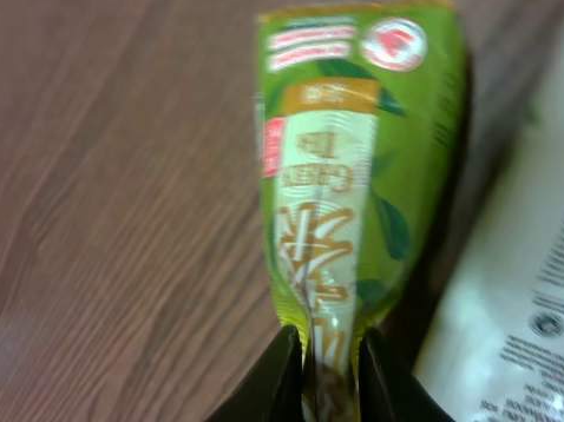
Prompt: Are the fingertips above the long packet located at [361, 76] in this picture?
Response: No.

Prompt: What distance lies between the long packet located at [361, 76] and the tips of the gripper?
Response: 68 millimeters.

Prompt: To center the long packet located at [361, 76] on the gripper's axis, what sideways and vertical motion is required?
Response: 8 millimeters right, 61 millimeters up.

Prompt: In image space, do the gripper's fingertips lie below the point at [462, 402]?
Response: No.

